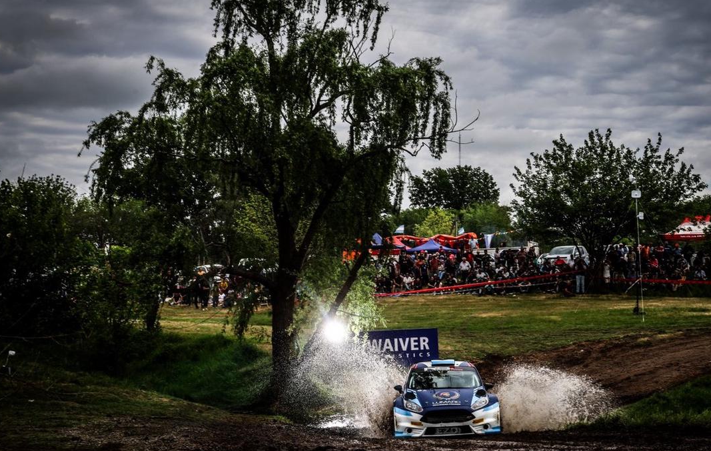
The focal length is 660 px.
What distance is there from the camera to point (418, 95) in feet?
59.2

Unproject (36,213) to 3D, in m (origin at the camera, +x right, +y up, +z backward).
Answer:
(-10.57, 0.41, -22.15)

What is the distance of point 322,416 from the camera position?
18.6 meters

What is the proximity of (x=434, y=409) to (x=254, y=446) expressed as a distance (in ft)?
11.6

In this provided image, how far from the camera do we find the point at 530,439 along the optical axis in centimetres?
1215

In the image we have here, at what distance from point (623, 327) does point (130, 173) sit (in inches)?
690

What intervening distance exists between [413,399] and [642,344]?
34.1ft

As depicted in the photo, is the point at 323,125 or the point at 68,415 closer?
the point at 68,415

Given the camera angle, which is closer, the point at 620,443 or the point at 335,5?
the point at 620,443

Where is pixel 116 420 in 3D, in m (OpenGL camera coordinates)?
(-5.31, -4.33, -14.83)

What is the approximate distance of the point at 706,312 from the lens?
25349 mm

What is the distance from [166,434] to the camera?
528 inches

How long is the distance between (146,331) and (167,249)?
7794mm

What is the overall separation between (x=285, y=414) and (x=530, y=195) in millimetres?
25982

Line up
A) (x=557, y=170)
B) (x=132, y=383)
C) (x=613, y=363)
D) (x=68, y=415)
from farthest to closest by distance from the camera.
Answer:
(x=557, y=170) > (x=132, y=383) > (x=613, y=363) > (x=68, y=415)

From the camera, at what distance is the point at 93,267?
23.7 meters

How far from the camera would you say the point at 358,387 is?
20281 mm

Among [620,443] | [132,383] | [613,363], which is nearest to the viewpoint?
[620,443]

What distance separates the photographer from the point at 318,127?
59.8 ft

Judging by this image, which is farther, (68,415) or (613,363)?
(613,363)

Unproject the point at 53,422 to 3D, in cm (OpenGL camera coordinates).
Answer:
(-631, -411, -1397)

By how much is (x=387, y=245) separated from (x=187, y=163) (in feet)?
20.8

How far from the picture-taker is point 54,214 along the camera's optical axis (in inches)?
892
